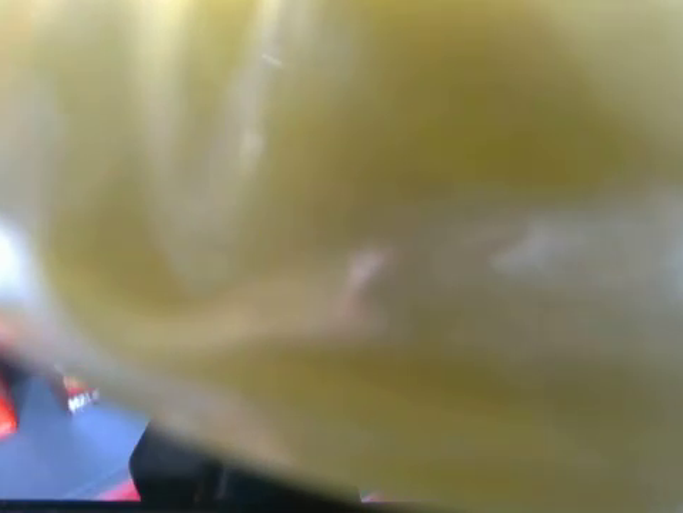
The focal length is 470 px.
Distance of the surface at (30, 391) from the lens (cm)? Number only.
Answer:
37.2
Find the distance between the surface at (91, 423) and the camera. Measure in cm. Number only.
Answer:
35.4
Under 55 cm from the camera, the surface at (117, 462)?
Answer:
Yes.
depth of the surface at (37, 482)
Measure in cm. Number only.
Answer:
31.9
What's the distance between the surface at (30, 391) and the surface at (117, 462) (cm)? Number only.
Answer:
10.6
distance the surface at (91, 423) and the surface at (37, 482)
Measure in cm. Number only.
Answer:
5.0
